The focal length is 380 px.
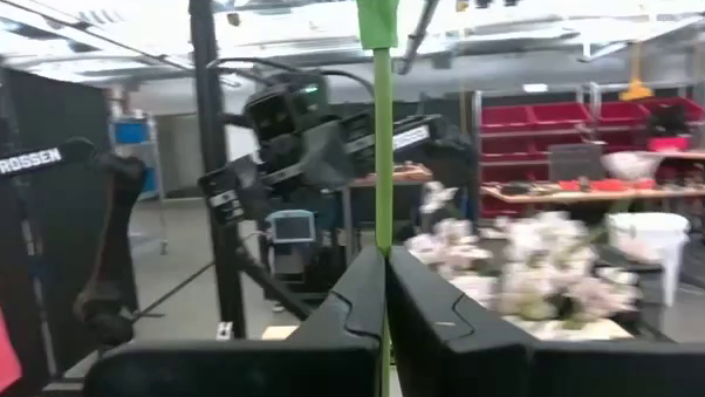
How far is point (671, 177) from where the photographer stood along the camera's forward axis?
3180 mm

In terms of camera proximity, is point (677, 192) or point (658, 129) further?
point (658, 129)

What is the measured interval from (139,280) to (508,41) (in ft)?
15.074

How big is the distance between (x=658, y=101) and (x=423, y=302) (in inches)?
197.66

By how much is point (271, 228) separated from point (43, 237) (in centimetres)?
130.5

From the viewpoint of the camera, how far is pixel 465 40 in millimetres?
4283

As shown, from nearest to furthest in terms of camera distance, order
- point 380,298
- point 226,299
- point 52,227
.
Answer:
point 380,298 < point 226,299 < point 52,227

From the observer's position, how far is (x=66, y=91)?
7.600 feet

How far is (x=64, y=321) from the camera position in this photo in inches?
87.42

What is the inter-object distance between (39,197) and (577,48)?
5.022 meters

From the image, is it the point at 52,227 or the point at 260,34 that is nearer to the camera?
the point at 52,227

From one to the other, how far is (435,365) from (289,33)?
4.532 m

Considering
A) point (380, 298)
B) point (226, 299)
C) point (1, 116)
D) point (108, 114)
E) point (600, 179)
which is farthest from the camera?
point (600, 179)

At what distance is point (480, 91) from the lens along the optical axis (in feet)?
13.491

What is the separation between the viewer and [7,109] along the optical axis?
193.5cm

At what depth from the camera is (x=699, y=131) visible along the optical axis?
3.590 metres

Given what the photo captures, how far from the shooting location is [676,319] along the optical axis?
93.05 inches

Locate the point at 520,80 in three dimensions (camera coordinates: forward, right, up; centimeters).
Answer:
(425.3, 189.2, 133.3)

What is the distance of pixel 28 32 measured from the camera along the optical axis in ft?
10.950

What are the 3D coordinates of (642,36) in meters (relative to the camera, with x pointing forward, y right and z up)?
(4.095, 3.151, 1.758)

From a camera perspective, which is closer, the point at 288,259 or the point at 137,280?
the point at 288,259

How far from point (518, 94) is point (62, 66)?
15.785ft

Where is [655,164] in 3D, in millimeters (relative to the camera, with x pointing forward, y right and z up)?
(3310, 2653, 298)
